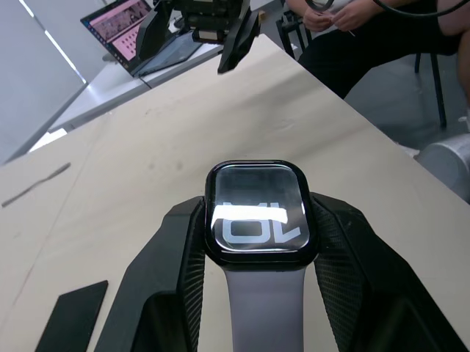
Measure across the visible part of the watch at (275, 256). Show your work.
Real size ≈ 3.0 cm
Endpoints: (208, 256), (315, 256)
Size in pixels = 315 − 208 = 107 px
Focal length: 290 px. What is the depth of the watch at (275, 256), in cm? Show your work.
Depth = focal length × real size ÷ size in pixels = 290 × 3.0 ÷ 107 = 8.1 cm
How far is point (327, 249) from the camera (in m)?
0.079
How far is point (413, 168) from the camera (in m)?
0.265
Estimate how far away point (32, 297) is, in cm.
33.8
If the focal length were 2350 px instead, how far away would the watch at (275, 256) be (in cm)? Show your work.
Depth = focal length × real size ÷ size in pixels = 2350 × 3.0 ÷ 107 = 65.9 cm
